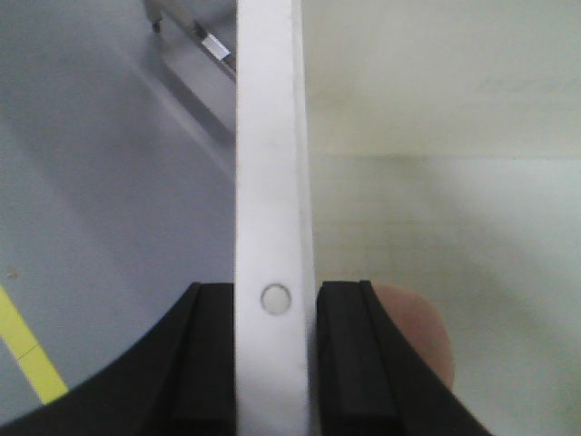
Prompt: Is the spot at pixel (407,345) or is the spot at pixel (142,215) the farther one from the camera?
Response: spot at pixel (142,215)

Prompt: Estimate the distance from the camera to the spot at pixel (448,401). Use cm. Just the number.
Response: 7.4

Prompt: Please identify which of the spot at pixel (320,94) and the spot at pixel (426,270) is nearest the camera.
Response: spot at pixel (320,94)

